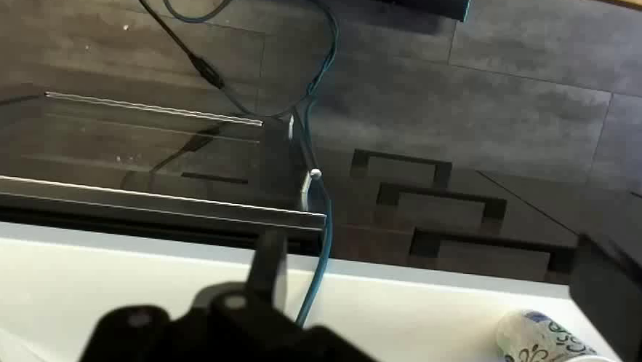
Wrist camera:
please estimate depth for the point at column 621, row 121 approx. 1.40 meters
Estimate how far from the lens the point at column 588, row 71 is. approx. 1.36 meters
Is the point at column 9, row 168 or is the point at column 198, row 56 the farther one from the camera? the point at column 198, row 56
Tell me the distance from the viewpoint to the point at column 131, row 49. approx. 1.26 meters
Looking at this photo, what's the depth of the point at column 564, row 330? approx. 0.50 meters
